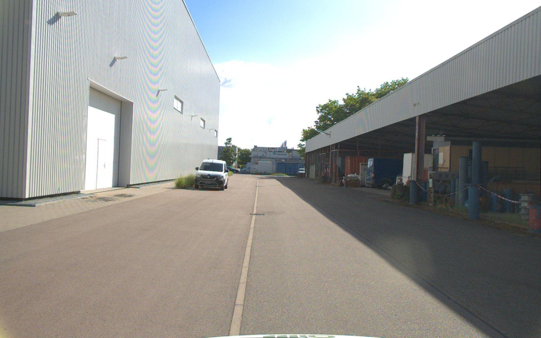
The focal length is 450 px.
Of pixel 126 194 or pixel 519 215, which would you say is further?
pixel 126 194

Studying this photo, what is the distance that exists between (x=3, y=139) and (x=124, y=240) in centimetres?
749

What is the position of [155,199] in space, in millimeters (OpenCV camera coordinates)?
(-4838, 1281, 18396)

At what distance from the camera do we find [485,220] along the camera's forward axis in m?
13.6

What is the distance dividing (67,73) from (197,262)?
1181 cm

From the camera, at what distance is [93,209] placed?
531 inches

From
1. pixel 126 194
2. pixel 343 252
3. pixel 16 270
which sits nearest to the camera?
pixel 16 270

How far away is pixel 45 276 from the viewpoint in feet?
18.6

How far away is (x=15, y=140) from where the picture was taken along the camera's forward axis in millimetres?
13595

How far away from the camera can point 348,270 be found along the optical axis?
689 centimetres

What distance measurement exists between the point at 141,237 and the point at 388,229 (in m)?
6.03

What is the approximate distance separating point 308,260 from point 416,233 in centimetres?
435

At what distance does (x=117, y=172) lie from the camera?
24.4 m

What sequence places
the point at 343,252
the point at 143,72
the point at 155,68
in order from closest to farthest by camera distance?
the point at 343,252
the point at 143,72
the point at 155,68

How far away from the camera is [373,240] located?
9.67 metres

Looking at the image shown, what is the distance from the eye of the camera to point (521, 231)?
11.4 meters

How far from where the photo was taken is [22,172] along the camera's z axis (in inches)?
535

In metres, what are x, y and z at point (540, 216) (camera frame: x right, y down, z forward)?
(7.70, 1.38, 13.16)

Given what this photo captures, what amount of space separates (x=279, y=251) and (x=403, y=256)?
7.18 feet

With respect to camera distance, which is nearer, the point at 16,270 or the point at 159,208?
the point at 16,270

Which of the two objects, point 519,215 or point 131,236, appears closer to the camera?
point 131,236

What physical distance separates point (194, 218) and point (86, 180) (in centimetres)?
725

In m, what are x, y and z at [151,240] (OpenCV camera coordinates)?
(-2.41, 1.39, 8.92)
